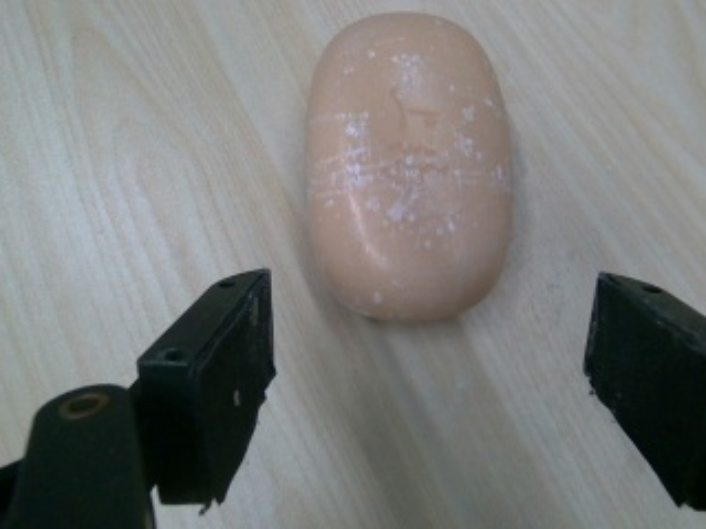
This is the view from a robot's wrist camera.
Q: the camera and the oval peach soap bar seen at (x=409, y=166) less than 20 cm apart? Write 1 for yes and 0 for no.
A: 1
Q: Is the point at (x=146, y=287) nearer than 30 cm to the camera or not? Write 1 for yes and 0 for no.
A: 1
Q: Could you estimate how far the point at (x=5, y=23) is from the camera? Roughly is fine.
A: 16 cm
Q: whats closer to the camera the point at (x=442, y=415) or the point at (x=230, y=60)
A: the point at (x=442, y=415)
